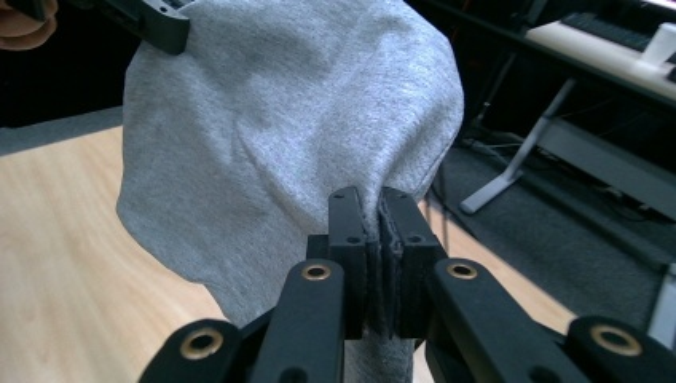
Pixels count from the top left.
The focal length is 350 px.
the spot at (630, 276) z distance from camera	139.4 cm.
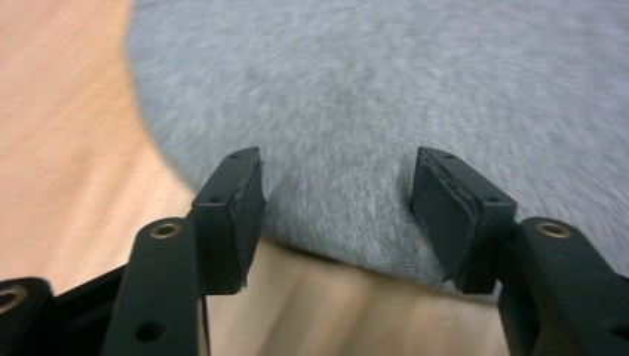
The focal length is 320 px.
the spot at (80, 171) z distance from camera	12.0 cm.
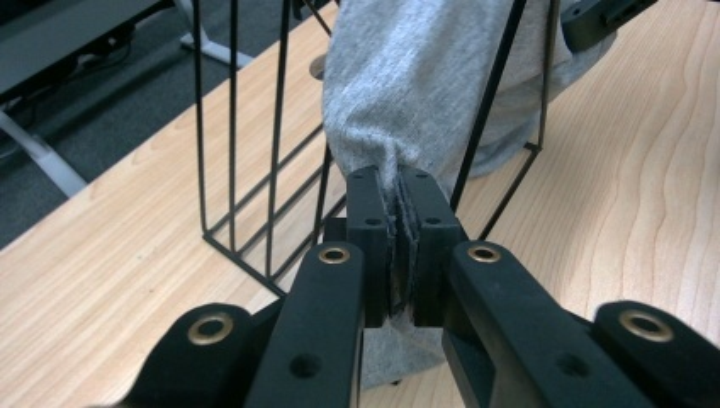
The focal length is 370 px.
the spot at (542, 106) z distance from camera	20.3 cm.
